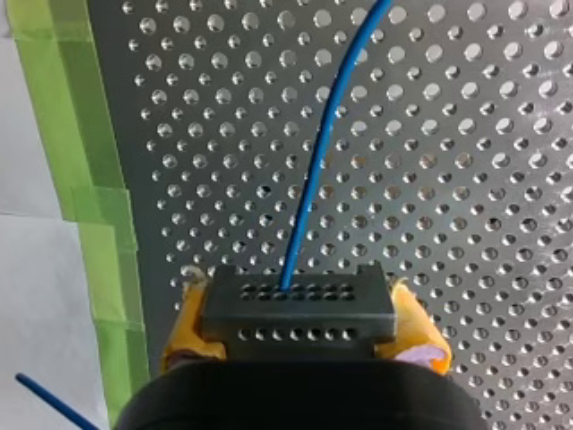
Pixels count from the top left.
Say whether point (x=462, y=162) sits closer to the lens than point (x=27, y=407) does.
Yes
how far away is point (x=258, y=140) from the camera in this shot
Use inches. No need to be exact.
~13 inches
Estimate the extra distance from the camera to point (x=453, y=301) compared with point (x=555, y=163). Use inches. No need to be exact.
~2 inches
Please tell me the depth of point (x=95, y=79) as seen from the camera. Use inches. No need to be exact.
~13 inches
Find the distance between point (x=462, y=219) and the camera. Use inches. No need to be exact.
~13 inches
